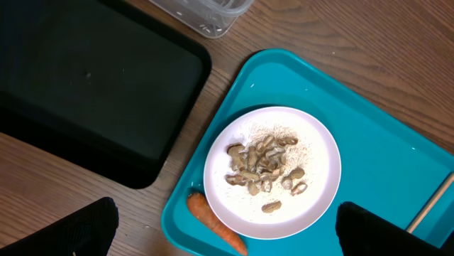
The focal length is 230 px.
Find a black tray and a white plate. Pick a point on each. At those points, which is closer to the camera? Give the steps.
Black tray: at (52, 60), depth ≈ 27.5 cm
White plate: at (274, 230), depth ≈ 32.8 cm
Depths: 27.5 < 32.8
Closer: black tray
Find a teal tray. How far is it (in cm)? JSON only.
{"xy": [396, 166], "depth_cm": 34.2}
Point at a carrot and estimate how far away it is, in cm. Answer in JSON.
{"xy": [201, 210], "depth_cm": 29.6}
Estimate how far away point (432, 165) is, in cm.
34.8
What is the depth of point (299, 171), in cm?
30.3
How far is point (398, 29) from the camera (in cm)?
30.8
